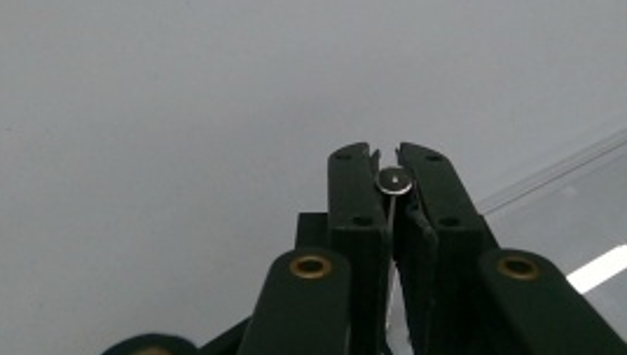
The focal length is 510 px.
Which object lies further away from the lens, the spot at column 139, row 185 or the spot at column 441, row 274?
spot at column 139, row 185
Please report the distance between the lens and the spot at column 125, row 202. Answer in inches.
6.6
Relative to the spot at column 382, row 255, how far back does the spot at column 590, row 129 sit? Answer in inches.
3.7
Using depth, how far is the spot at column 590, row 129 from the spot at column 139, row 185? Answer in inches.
6.1
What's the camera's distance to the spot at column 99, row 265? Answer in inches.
6.1
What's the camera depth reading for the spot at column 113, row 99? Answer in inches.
7.6
